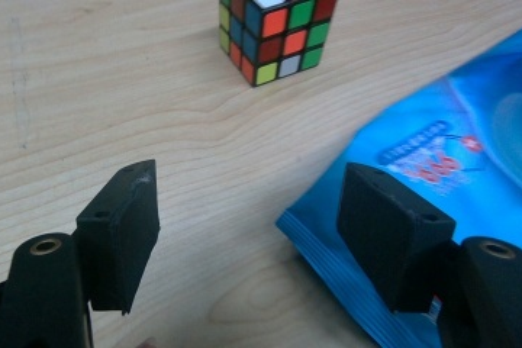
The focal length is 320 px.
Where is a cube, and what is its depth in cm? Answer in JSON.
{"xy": [274, 31], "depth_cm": 18.9}
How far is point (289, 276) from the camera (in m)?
0.15
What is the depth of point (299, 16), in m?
0.19
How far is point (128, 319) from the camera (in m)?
0.14
